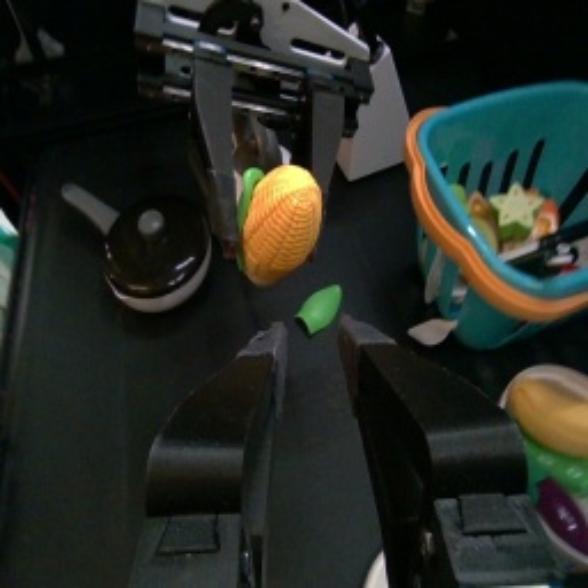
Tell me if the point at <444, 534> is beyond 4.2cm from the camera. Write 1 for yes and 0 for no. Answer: 1
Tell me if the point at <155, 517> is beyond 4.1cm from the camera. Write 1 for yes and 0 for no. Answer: 1
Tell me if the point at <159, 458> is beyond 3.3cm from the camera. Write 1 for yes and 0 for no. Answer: 1
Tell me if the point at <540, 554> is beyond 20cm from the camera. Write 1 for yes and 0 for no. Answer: 0
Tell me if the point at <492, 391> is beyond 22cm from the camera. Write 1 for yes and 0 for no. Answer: 1
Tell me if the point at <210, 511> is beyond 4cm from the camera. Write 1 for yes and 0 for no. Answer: 1
